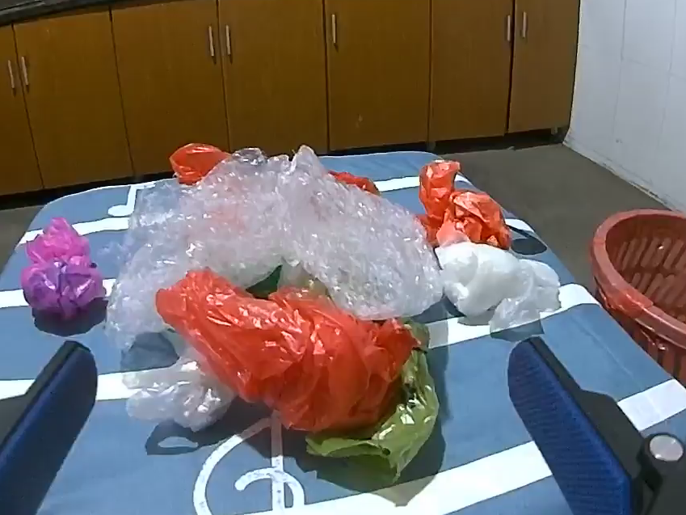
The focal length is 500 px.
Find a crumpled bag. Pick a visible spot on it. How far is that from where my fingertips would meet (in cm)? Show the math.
Where the fingertips would meet: pixel (305, 338), depth ≈ 13.1 cm
Crumpled bag: pixel (301, 344), depth ≈ 24.8 cm
Ahead = object depth − fingertip depth = 24.8 − 13.1 = 11.7 cm
Right of the fingertips ≈ -0.2 cm
Down from the fingertips ≈ 3.5 cm
Total distance = √(ahead² + right² + down²) = √(11.7² + (-0.2)² + 3.5²) = 12.2 cm
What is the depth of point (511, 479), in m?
0.235
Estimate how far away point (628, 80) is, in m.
1.645
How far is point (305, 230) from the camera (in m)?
0.296
